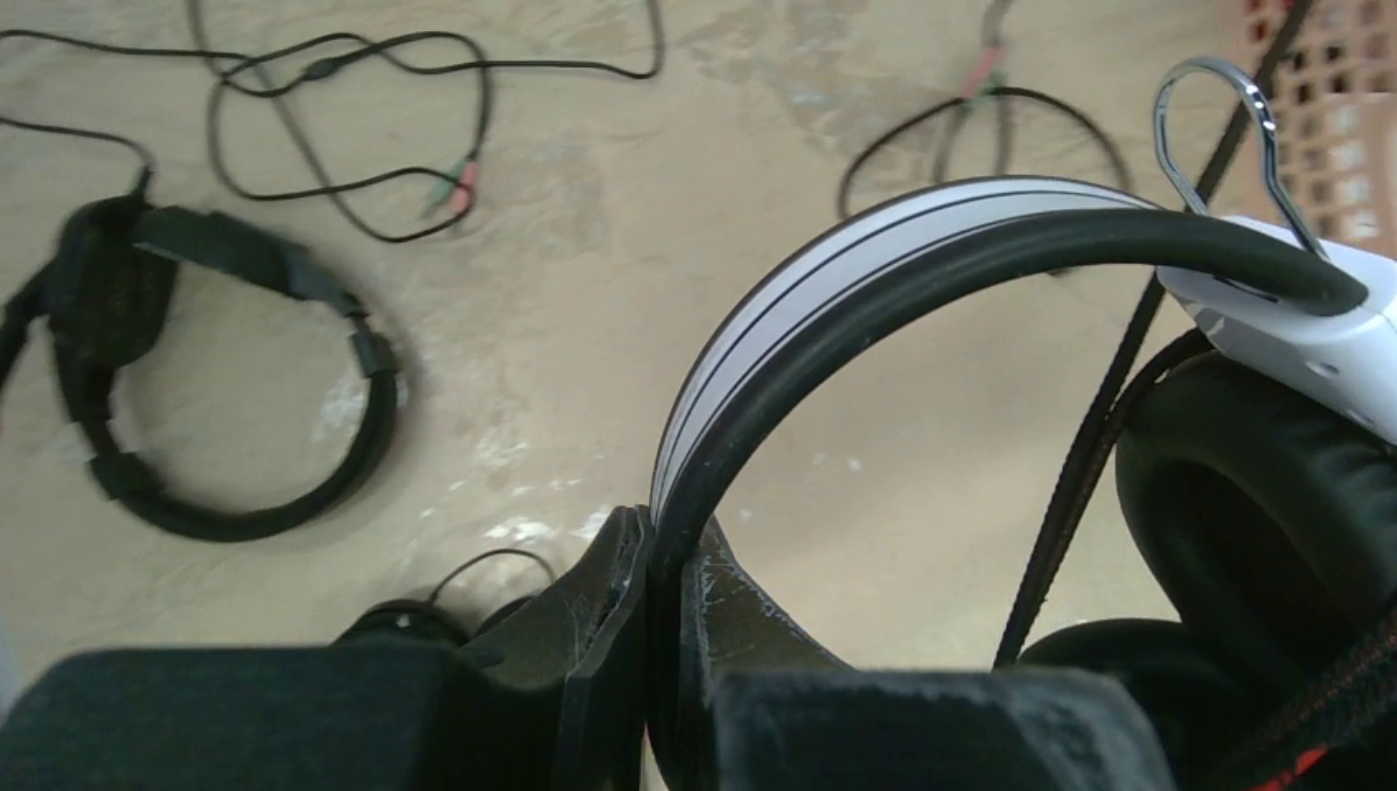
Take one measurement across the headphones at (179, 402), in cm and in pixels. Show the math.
Real span ≈ 16.3 cm
Edge pixels: (111, 498), (294, 242)
Span in pixels = √((294 − 111)² + (498 − 242)²) = 315 px
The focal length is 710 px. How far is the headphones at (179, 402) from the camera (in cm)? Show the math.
Distance = focal length × real span / span in pixels = 710 × 16.3 / 315 = 36.7 cm
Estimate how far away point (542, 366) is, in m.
0.420
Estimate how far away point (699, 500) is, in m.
0.103
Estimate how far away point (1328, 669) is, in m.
0.127
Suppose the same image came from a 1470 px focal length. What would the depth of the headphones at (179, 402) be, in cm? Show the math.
Distance = focal length × real span / span in pixels = 1470 × 16.3 / 315 = 76.1 cm
